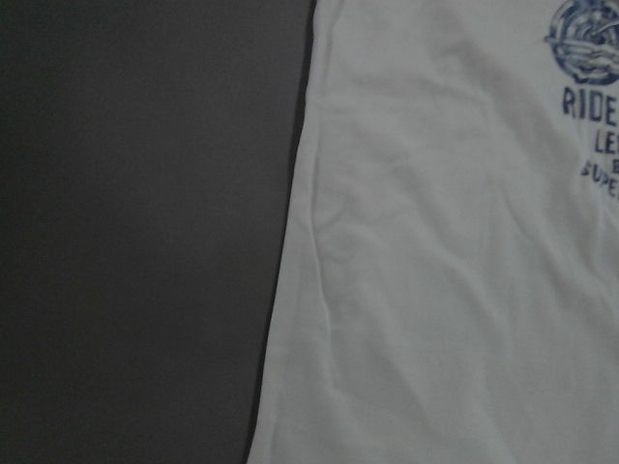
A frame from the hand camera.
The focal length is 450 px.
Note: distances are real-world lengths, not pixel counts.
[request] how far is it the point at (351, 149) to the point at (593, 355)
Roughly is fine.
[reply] 159 mm
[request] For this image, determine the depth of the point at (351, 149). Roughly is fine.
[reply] 211 mm
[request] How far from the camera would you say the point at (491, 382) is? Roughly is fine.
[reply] 215 mm
